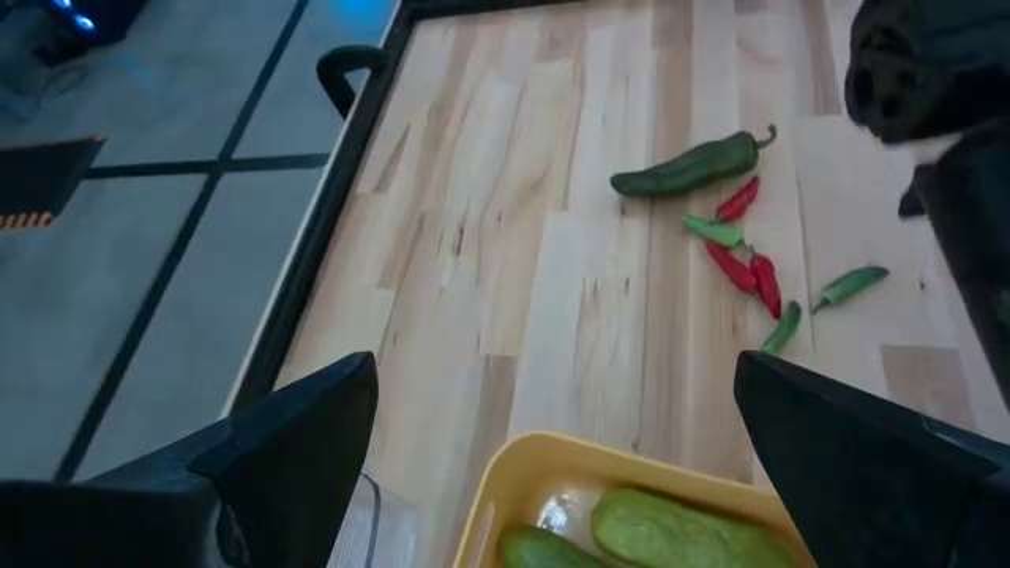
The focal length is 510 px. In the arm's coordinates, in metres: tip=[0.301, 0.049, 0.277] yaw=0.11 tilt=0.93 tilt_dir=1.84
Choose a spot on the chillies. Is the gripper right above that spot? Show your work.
Chillies: at (766, 281)
Going straight down, the gripper lands at: (617, 529)
Offset right in the image ≈ 0.133 m
Offset up in the image ≈ 0.174 m
Image right, in the arm's axes = (cos(yaw), sin(yaw)) = (cos(0.11), sin(0.11)) = (0.994, 0.110)
Image up, in the arm's axes = (-sin(yaw), cos(yaw)) = (-0.110, 0.994)
Move = offset right × image right + offset up × image up = 0.133 × (0.994, 0.110) + 0.174 × (-0.110, 0.994) = (0.113, 0.188) m
New position = tip + move = (0.301, 0.049) + (0.113, 0.188) = (0.414, 0.237) m
Length of the move = √(0.113² + 0.188²) = 0.219 m
Lined up (within 0.02 m)? 0.219 ≥ 0.02, so no
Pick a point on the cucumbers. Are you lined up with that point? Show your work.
Cucumbers: at (679, 529)
Going straight down, the gripper lands at: (617, 529)
Offset right in the image ≈ 0.036 m
Offset up in the image ≈ -0.001 m
Image right, in the arm's axes = (cos(yaw), sin(yaw)) = (cos(0.11), sin(0.11)) = (0.994, 0.110)
Image up, in the arm's axes = (-sin(yaw), cos(yaw)) = (-0.110, 0.994)
Move = offset right × image right + offset up × image up = 0.036 × (0.994, 0.110) + (-0.001) × (-0.110, 0.994) = (0.036, 0.003) m
New position = tip + move = (0.301, 0.049) + (0.036, 0.003) = (0.337, 0.052) m
Length of the move = √(0.036² + 0.003²) = 0.036 m
Lined up (within 0.02 m)? 0.036 ≥ 0.02, so no
